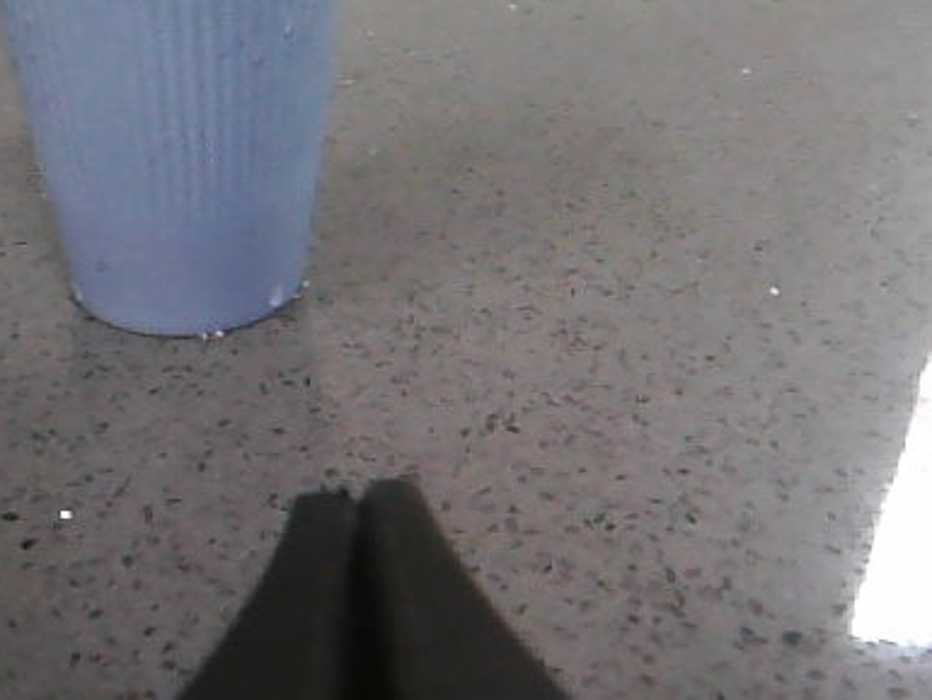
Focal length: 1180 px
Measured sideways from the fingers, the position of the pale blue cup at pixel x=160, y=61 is 39 mm to the left.
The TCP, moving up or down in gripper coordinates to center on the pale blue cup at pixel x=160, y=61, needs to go 25 mm up.
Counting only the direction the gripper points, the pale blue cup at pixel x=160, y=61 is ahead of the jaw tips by 132 mm.
